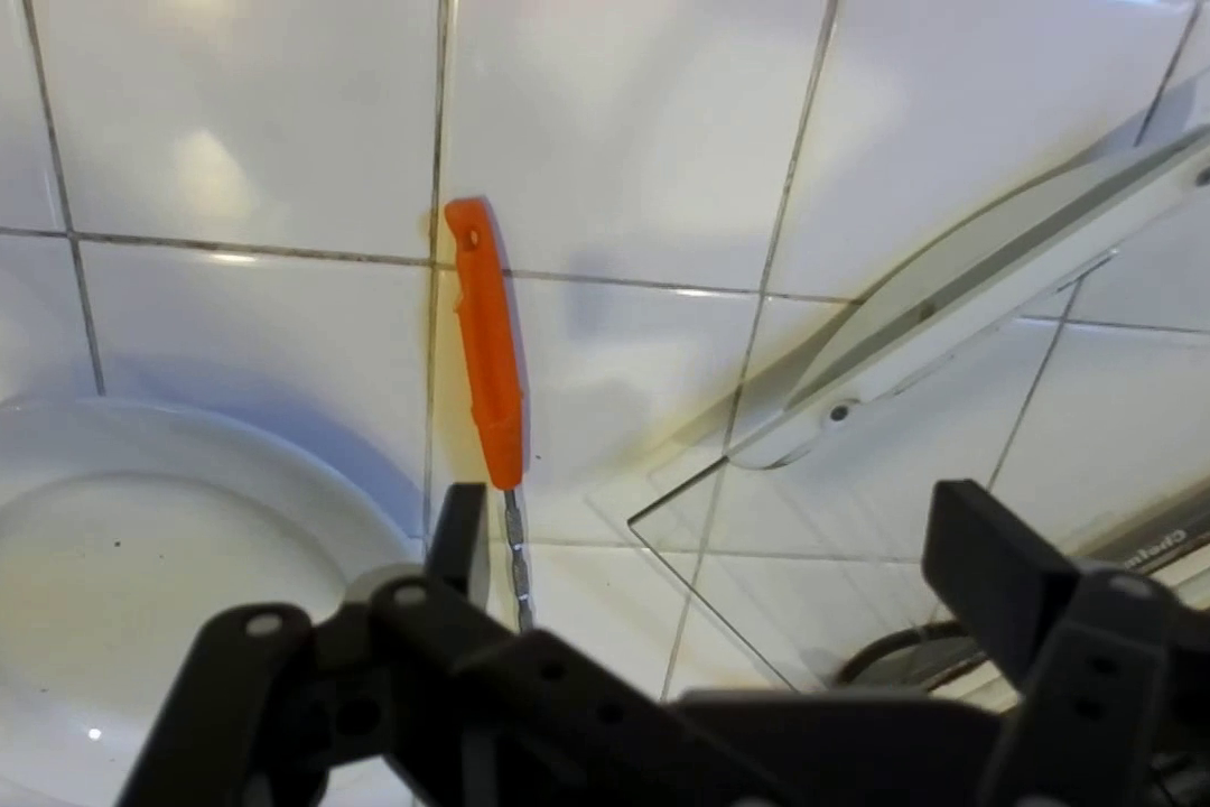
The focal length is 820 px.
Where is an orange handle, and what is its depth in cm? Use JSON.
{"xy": [484, 315], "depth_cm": 26.3}
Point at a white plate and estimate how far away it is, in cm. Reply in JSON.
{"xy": [90, 519], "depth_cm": 29.4}
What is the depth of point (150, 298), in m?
0.264
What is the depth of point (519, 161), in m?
0.249
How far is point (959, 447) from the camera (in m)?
0.314
